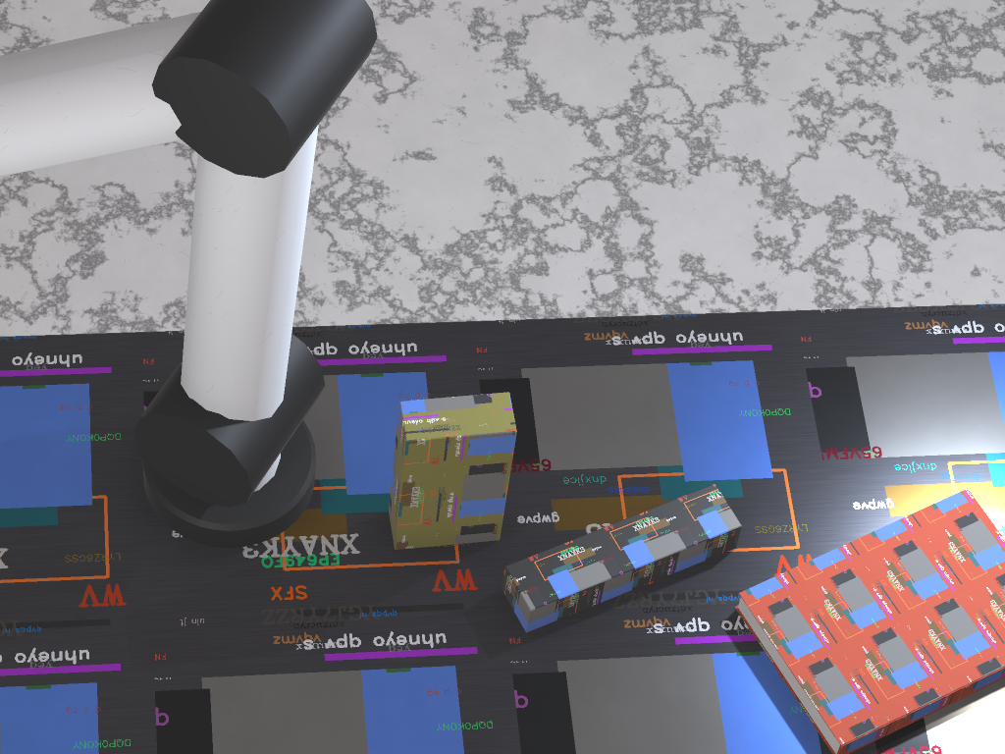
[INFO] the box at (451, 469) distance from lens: 240 centimetres
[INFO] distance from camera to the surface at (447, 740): 240 centimetres
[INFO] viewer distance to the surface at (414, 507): 244 centimetres
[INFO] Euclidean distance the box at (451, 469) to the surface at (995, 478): 50 centimetres
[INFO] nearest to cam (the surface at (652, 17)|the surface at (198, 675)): The surface at (198, 675)
